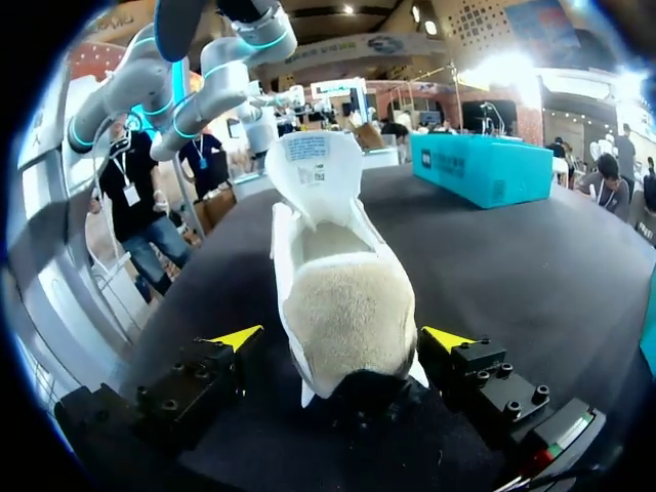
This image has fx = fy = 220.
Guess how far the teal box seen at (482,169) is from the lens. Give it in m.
It's about 0.347 metres away.
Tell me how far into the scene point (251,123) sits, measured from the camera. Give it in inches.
About 59.2 inches.
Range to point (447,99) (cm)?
Looks like 439.8 centimetres.
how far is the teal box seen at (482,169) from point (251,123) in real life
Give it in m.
Close to 1.836 metres.
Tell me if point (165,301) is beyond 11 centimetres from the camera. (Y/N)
Y.
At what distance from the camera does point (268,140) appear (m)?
1.737 metres from the camera.
